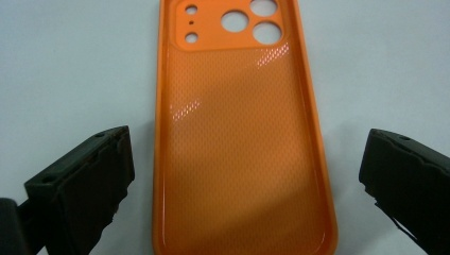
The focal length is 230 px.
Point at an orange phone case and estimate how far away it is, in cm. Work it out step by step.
Location: (241, 132)
Opposite edges: (156, 127), (318, 127)
Span in the image = 318 - 156 = 162 px
Physical span ≈ 7.8 cm
Depth = focal length × physical span / span in the image = 230 × 7.8 / 162 = 11.1 cm
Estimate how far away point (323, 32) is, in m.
0.13
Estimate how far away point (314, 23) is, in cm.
13.5
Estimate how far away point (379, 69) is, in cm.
12.4
